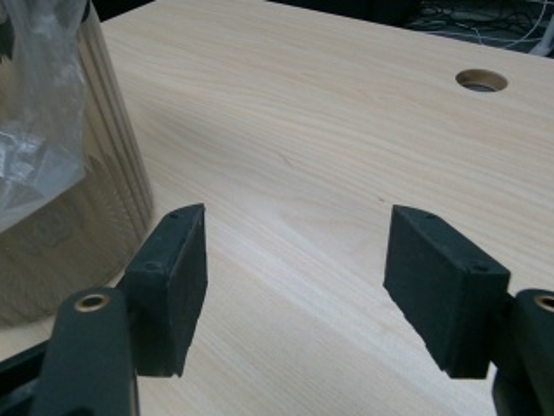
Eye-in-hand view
Point to the ribbed bin. x=63, y=252
Farther one, the spot at x=411, y=18 or the spot at x=6, y=314? spot at x=411, y=18
Give me the direct distance from the spot at x=137, y=99 to the spot at x=442, y=104. I need it in millimetres. Digits only. 321
At which pixel can you see a pale wooden worktop, and how far away, in millimetres? x=348, y=148, 334 millimeters
